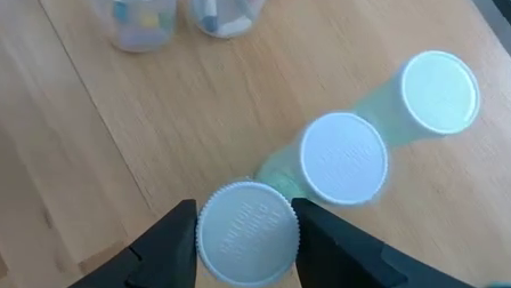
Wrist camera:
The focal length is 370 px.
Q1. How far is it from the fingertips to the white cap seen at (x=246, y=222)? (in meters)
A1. Approximately 0.017 meters

